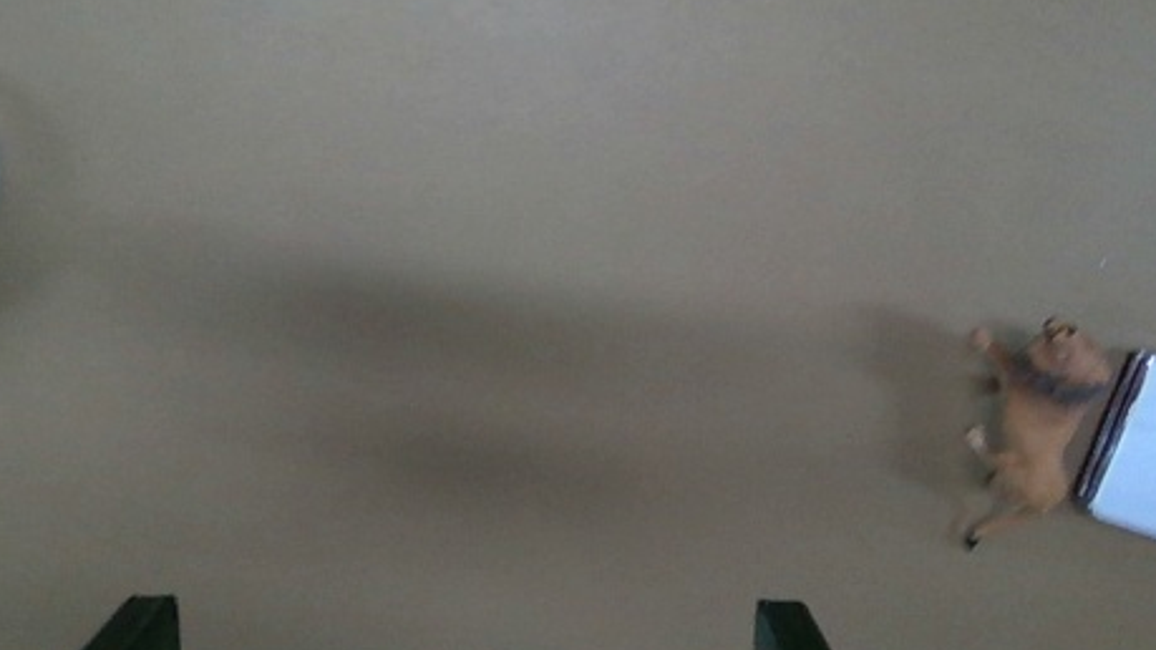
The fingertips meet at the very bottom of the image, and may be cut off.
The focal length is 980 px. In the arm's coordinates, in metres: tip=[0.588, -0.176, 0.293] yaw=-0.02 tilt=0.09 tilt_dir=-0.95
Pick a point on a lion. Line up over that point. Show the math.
Lion: at (1059, 374)
Going straight down, the gripper lands at: (475, 284)
Gap right in the image ~ 0.249 m
Gap up in the image ~ -0.034 m
Image right, in the arm's axes = (cos(yaw), sin(yaw)) = (cos(-0.02), sin(-0.02)) = (1.000, -0.020)
Image up, in the arm's axes = (-sin(yaw), cos(yaw)) = (0.020, 1.000)
Move = gap right * image right + gap up * image up = 0.249 * (1.000, -0.020) + (-0.034) * (0.020, 1.000) = (0.248, -0.039) m
Goal = tip + move = (0.588, -0.176) + (0.248, -0.039) = (0.836, -0.215) m
Distance to move = sqrt(0.248**2 + (-0.039)**2) = 0.251 m
Already lined up (within 0.02 m)? 0.251 >= 0.02, so no
